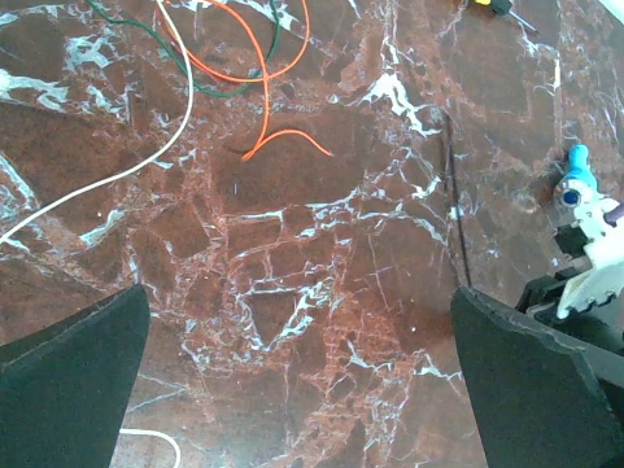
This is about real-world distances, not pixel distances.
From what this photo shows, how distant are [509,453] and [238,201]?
269mm

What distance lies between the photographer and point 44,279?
279mm

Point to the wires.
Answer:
[260,51]

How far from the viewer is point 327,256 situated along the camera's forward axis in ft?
1.29

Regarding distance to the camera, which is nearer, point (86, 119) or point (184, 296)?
point (86, 119)

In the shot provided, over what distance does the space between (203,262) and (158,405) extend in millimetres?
92

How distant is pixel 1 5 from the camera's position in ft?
0.91

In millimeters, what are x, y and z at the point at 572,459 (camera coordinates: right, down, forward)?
(44, 38, 86)

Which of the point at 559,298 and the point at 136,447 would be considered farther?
the point at 559,298

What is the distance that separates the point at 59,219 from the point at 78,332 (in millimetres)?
207

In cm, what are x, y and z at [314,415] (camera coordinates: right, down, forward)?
(0.2, 13.3, 37.4)

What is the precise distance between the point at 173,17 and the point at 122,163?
0.11 m

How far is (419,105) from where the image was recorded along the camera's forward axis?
18.34 inches

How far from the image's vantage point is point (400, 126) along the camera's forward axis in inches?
17.69

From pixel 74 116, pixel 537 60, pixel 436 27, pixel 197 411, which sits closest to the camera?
pixel 74 116

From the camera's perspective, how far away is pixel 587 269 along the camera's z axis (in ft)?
1.10

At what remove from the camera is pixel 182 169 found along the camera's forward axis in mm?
330

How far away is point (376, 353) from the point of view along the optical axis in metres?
0.41
